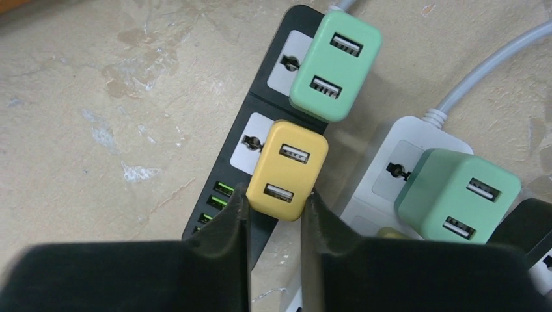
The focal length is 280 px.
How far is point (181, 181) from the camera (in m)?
0.20
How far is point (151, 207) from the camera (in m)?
0.21
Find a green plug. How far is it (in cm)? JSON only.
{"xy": [461, 191], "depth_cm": 11.2}
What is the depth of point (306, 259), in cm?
10.2
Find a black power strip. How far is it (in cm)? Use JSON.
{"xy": [265, 102], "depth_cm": 15.8}
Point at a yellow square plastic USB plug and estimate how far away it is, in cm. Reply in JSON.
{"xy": [288, 167], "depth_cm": 11.8}
